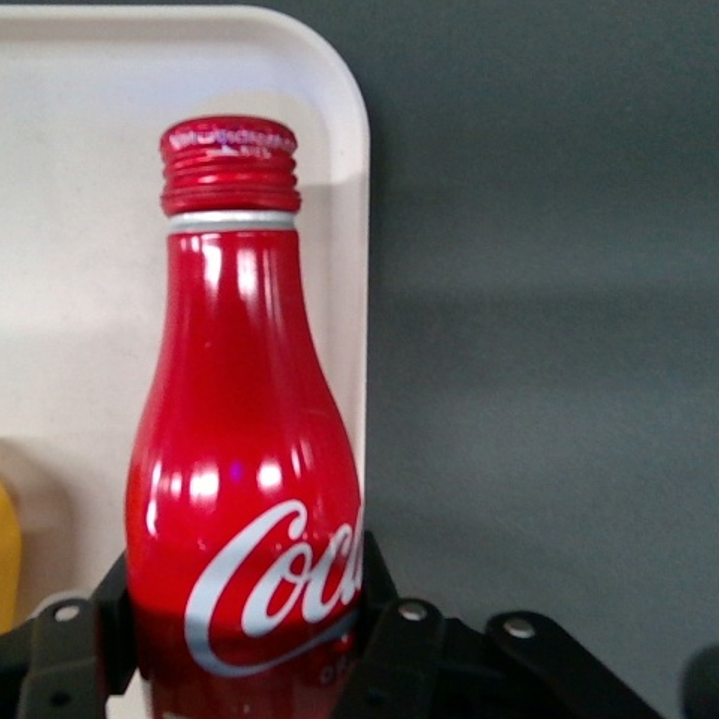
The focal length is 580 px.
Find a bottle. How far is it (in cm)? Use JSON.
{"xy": [241, 508], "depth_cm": 10.6}
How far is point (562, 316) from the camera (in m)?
0.176
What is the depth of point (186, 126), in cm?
10.6
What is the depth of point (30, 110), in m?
0.163
